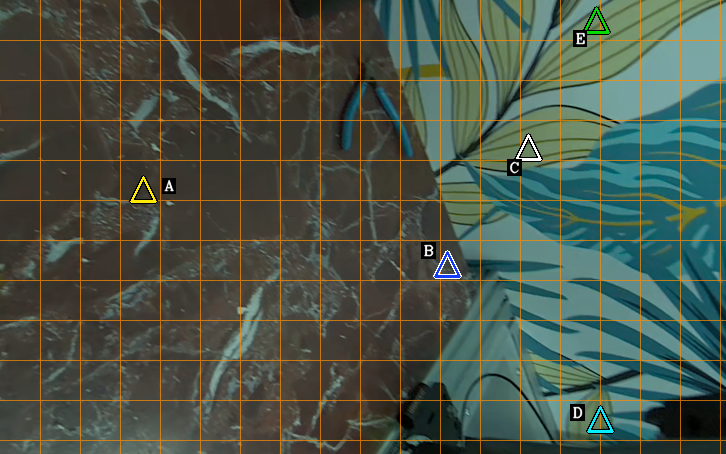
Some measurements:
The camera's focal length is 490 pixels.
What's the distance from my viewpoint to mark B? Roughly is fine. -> The distance from the camera to mark B is 66cm.
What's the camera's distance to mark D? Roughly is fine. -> Seen from the camera, mark D lies at a depth of 79cm.
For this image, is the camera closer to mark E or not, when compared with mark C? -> Yes.
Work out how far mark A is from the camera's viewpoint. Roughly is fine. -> In this image, the depth of mark A is roughly 34cm.
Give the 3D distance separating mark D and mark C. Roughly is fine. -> The vector from mark D to mark C has a length of 40cm.
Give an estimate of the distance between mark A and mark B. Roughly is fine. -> The real-world distance between mark A and mark B is approximately 42cm.
